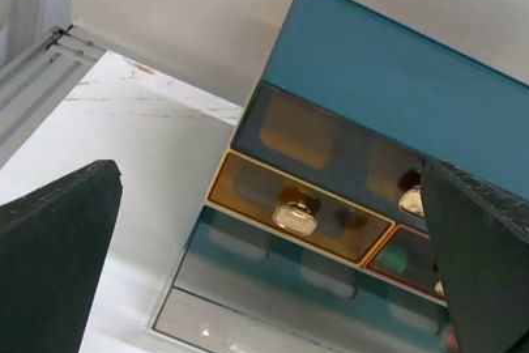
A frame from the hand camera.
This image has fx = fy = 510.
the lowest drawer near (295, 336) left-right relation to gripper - right
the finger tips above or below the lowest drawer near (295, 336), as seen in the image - above
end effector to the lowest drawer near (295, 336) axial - 0.063 m
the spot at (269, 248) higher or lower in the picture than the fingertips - lower
